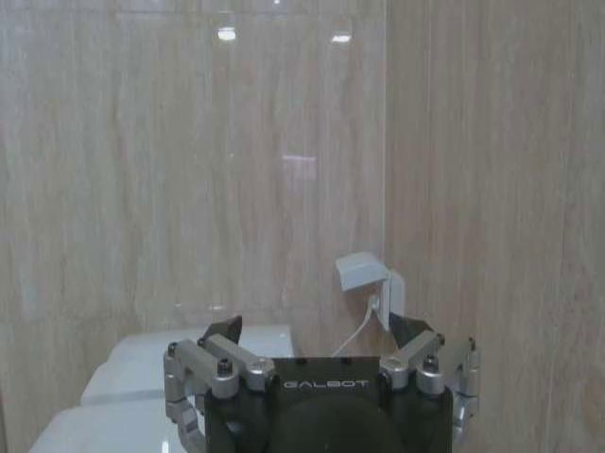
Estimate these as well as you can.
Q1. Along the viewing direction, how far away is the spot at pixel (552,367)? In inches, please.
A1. Close to 11.9 inches.

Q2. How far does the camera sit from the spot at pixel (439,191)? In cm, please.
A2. Around 53.0 centimetres.

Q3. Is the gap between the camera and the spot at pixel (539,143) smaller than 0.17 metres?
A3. no

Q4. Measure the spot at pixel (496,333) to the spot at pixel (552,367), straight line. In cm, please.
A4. Roughly 8.5 centimetres.

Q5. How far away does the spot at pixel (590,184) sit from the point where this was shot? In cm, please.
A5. About 26.1 centimetres from the camera.

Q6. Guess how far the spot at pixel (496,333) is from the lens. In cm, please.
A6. Depth: 38.8 centimetres.

